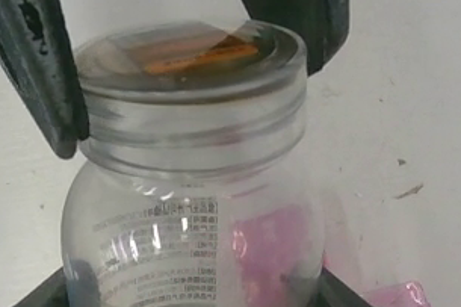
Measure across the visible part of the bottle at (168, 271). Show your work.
True size: about 5.0 cm
Endpoints: (66, 274), (320, 268)
Size in pixels = sqrt((320 - 66)^2 + (274 - 268)^2) = 254 px
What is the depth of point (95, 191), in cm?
10.4
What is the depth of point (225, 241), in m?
0.101
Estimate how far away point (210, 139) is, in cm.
8.8
